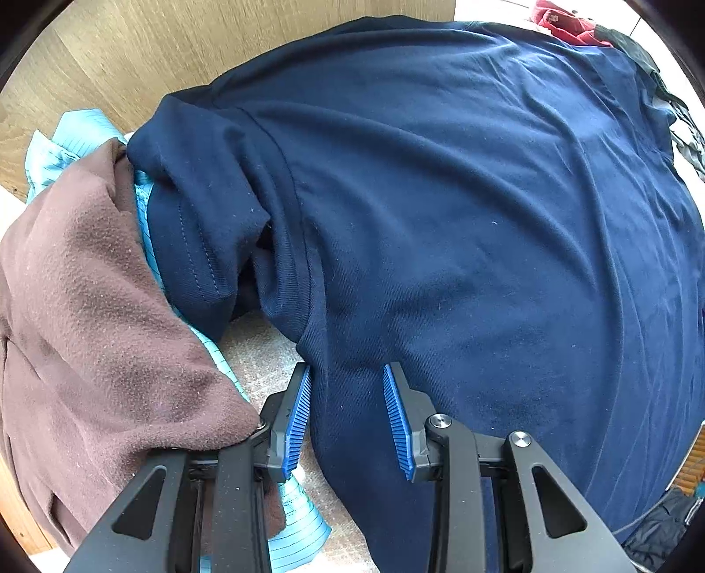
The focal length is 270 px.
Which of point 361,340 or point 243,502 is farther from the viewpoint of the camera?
point 361,340

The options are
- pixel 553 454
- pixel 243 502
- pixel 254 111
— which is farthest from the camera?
pixel 254 111

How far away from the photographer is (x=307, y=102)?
0.524 ft

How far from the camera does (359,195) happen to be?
5.60 inches

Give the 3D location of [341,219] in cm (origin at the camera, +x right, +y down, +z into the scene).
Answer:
(-0.4, -4.2, 13.8)

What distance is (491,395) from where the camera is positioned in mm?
125

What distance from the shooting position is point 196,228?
11.2cm

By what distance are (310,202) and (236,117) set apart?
4.04 inches

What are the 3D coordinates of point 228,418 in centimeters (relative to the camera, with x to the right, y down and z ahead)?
(-3.5, 3.4, 6.7)

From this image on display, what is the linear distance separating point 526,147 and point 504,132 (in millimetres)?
22

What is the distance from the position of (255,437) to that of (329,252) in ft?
0.30

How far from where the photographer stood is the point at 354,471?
0.403 ft

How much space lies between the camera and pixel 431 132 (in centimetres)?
15.5

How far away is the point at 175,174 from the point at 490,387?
200 millimetres

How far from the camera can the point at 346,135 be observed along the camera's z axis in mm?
150

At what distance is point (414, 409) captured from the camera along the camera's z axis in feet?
0.28

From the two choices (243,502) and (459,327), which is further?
(459,327)

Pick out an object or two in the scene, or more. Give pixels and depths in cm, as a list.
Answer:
- spread navy cotton T-shirt (485,221): 14.7 cm
